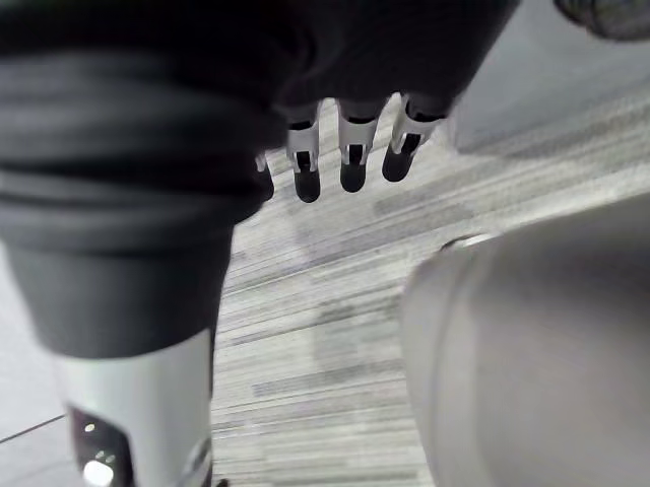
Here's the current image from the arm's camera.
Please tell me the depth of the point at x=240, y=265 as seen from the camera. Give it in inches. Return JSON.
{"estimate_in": 29.1}
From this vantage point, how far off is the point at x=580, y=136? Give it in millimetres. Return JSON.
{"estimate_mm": 488}
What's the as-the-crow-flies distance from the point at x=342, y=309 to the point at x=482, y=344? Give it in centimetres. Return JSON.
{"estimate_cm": 47.2}
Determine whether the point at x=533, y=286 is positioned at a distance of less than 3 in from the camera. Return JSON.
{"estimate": false}
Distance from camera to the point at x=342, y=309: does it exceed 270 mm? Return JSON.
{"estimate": true}
